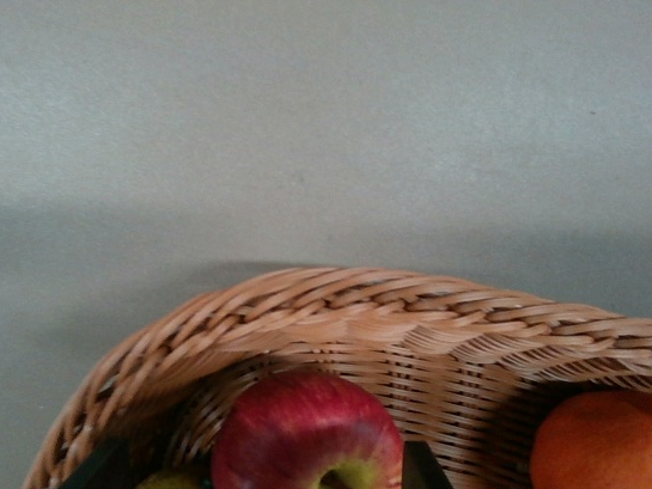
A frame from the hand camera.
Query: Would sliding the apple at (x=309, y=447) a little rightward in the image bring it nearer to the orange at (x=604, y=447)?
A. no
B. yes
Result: B
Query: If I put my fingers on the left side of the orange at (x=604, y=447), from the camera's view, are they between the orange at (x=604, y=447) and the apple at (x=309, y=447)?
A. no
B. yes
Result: B
